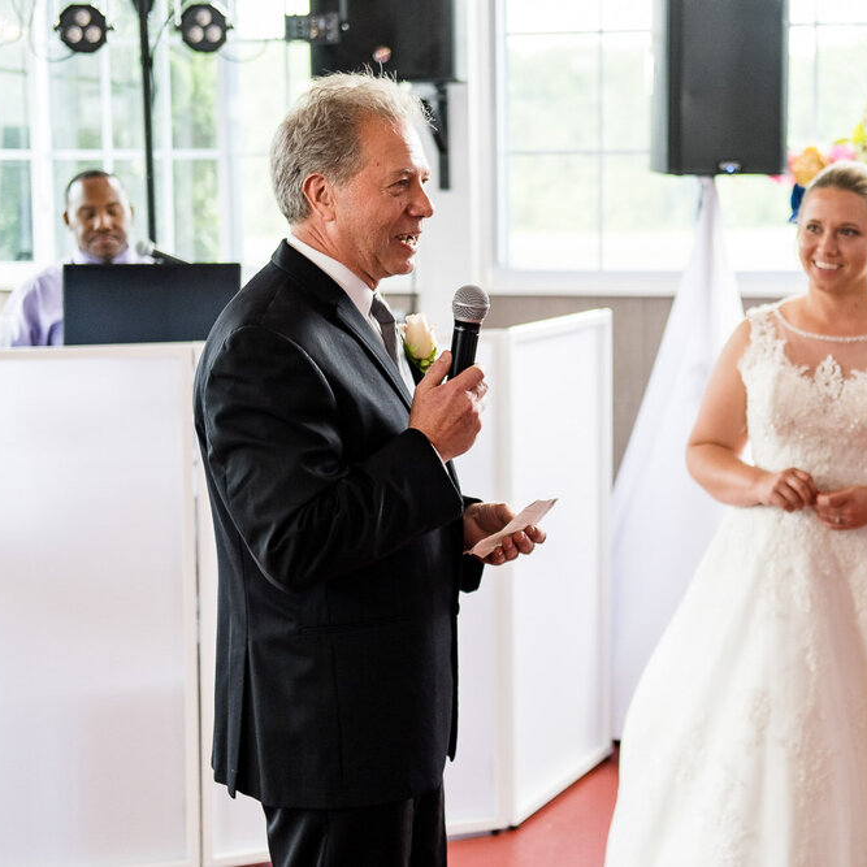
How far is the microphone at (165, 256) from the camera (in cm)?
417.4
